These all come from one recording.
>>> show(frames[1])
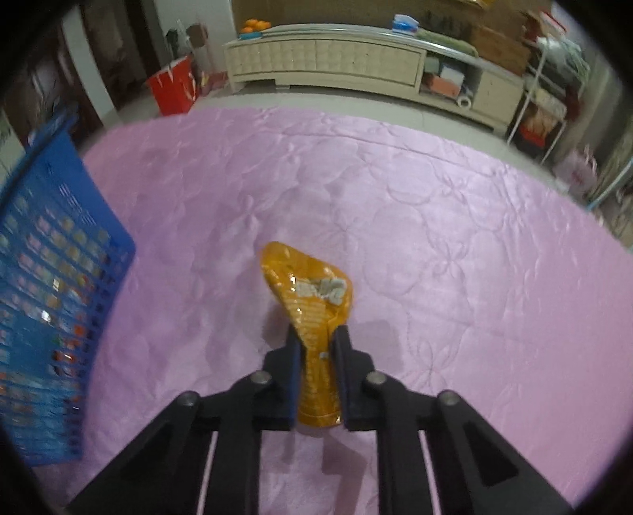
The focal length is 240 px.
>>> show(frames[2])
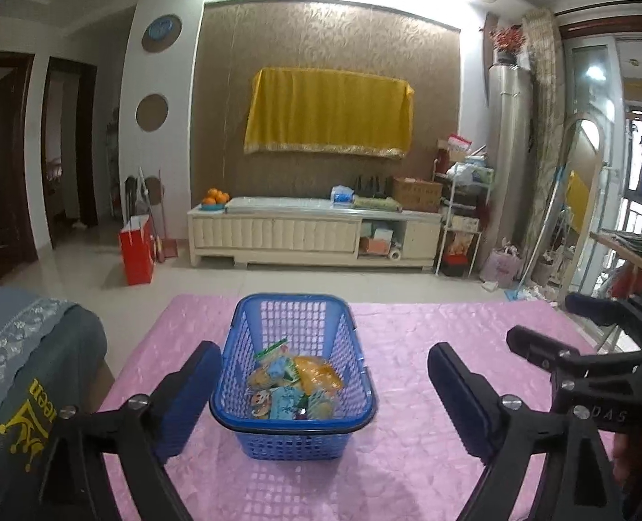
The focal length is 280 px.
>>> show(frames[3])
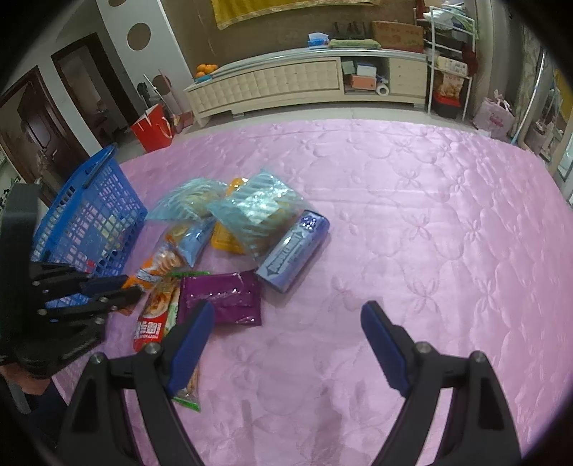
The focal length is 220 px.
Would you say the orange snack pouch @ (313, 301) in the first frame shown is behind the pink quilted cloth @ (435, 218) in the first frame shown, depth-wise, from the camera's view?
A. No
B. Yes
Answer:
A
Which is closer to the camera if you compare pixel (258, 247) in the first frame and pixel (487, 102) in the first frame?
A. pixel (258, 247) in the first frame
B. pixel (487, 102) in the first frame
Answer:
A
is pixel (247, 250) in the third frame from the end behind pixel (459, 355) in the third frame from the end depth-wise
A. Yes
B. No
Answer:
A
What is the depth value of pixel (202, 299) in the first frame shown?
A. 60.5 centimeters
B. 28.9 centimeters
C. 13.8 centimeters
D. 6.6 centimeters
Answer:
C
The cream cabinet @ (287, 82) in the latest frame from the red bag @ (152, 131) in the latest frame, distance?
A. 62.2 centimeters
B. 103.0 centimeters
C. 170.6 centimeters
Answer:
B
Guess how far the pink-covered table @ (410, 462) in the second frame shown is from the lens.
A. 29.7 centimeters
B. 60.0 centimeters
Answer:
A
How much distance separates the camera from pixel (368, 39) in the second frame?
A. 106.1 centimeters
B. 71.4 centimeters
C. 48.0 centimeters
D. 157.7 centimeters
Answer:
D
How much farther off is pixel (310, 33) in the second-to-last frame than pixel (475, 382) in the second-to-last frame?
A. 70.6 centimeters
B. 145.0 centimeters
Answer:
B
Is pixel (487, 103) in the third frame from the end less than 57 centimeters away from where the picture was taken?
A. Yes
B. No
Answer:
B
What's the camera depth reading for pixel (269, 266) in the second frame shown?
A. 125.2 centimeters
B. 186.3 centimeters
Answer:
B
